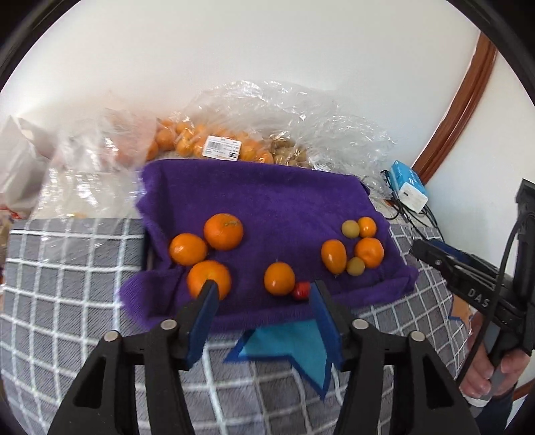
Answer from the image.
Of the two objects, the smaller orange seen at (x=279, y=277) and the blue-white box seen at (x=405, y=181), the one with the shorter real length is the smaller orange.
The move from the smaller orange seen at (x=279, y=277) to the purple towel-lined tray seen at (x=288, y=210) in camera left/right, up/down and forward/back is 0.8 inches right, 2.9 inches up and 3.7 inches forward.
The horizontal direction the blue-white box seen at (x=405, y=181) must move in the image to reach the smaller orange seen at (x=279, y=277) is left.
